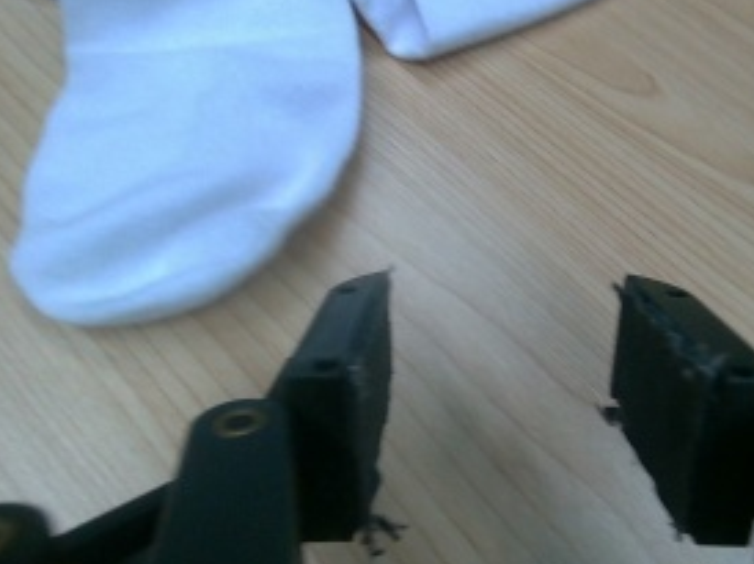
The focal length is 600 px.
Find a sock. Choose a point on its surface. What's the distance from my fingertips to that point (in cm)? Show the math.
Where the fingertips would meet: pixel (492, 331), depth: about 11.2 cm
Sock: pixel (199, 136), depth: about 15.7 cm
Ahead = object depth - fingertip depth = 15.7 - 11.2 = 4.5 cm
Right of the fingertips: about -7.3 cm
Down from the fingertips: about -4.9 cm
Total distance = sqrt(ahead^2 + right^2 + down^2) = sqrt(4.5^2 + (-7.3)^2 + (-4.9)^2) = 9.9 cm
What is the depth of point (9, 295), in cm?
14.1
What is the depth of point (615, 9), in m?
0.20
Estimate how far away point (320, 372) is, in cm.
7.3
